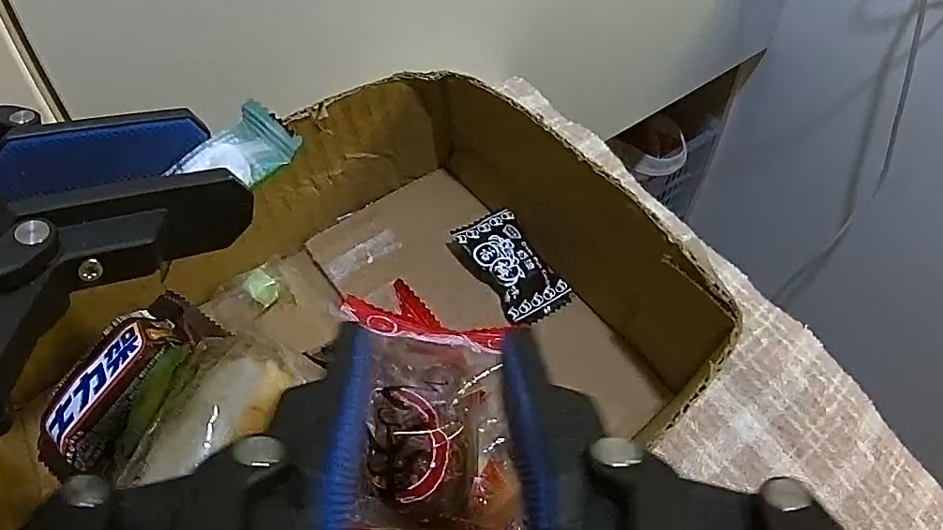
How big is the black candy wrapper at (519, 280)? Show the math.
Actual span ≈ 5.0 cm
Edge pixels: (473, 222), (547, 315)
Apparent span = √((547 - 473)² + (315 - 222)²) = 119 px
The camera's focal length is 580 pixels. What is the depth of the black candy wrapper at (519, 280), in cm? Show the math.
Depth = focal length × actual span / apparent span = 580 × 5.0 / 119 = 24.4 cm
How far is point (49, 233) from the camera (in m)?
0.09
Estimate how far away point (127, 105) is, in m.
0.22
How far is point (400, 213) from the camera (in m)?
0.26
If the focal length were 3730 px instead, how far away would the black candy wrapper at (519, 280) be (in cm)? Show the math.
Depth = focal length × actual span / apparent span = 3730 × 5.0 / 119 = 156.7 cm
